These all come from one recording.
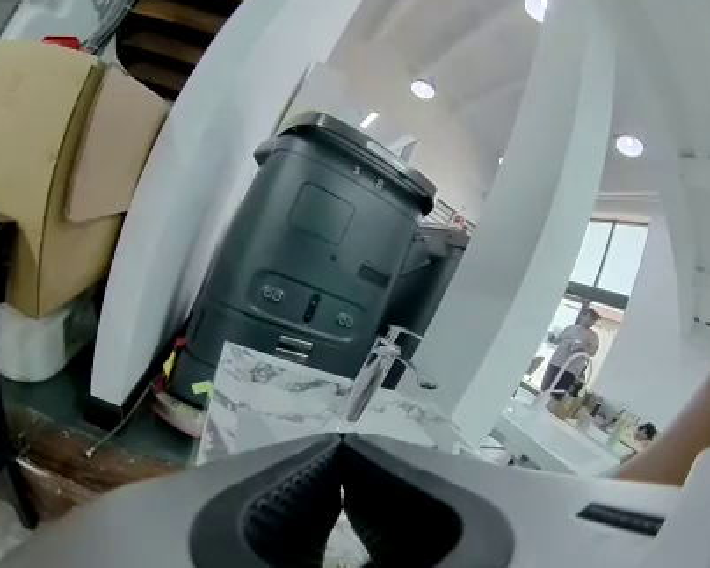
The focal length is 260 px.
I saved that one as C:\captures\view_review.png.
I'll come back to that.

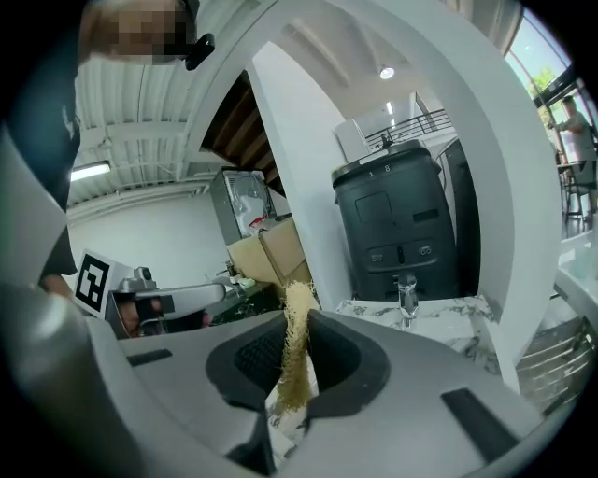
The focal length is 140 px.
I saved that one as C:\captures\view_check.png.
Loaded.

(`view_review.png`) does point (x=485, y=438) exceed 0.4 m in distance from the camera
Yes.
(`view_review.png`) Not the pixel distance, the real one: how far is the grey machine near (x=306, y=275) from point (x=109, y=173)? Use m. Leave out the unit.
0.508
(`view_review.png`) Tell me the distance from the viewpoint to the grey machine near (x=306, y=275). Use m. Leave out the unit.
0.715
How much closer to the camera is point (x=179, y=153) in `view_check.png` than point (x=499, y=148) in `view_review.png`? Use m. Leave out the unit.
3.516
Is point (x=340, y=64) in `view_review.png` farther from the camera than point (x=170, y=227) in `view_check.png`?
Yes.
